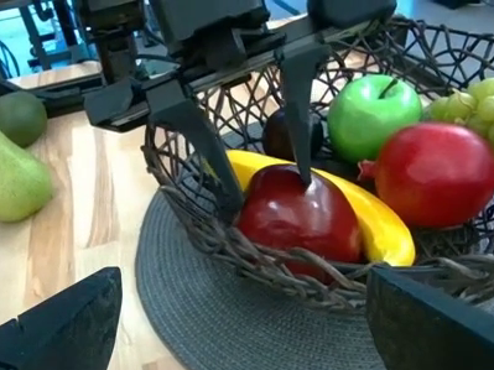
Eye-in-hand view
Q: To centre the green apple in a zoomed-in view, which direction should the image itself be dragged, right or left?
A. left B. right
A: A.
Q: Is the statement 'the yellow banana is to the right of the gripper, as the camera sees it' false or true?
A. false B. true
A: B.
